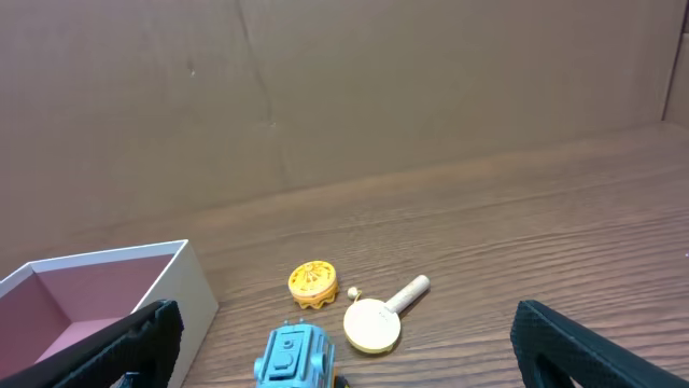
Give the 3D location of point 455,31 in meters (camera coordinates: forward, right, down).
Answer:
(0.527, 0.174, -0.244)

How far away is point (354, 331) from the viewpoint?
11.92 inches

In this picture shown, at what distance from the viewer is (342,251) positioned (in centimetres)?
44.1

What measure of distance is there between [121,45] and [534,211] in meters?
0.63

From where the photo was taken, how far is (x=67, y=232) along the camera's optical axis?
0.65m

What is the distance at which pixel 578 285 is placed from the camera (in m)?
0.32

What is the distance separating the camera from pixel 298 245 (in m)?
0.48

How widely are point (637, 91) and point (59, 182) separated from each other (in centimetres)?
99.6

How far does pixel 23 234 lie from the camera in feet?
2.12

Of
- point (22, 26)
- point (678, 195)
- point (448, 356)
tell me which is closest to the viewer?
point (448, 356)

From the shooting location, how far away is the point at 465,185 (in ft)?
1.74

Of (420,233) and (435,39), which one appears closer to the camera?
(420,233)

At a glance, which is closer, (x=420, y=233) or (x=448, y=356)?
(x=448, y=356)

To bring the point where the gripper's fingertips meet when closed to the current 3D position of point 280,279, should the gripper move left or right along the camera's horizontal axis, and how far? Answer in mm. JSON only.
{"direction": "left", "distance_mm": 72}

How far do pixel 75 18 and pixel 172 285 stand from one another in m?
0.45

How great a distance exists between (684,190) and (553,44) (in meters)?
0.27

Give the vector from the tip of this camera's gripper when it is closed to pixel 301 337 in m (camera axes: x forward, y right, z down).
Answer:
(0.149, -0.027, 0.067)

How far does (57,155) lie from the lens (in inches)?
23.14

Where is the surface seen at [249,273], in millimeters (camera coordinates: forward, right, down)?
(440, -116, 102)

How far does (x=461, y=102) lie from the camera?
574 millimetres

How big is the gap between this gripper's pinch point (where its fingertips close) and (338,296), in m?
0.29

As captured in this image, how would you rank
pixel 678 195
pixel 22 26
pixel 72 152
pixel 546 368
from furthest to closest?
pixel 72 152
pixel 22 26
pixel 678 195
pixel 546 368

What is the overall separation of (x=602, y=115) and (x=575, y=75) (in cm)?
9.1

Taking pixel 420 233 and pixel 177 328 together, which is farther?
pixel 420 233

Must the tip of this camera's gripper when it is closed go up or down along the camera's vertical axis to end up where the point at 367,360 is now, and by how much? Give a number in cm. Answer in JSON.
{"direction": "down", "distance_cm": 10.7}

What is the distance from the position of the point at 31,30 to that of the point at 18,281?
38.0 centimetres

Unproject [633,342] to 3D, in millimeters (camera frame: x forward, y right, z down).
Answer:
(264, 223, 114)
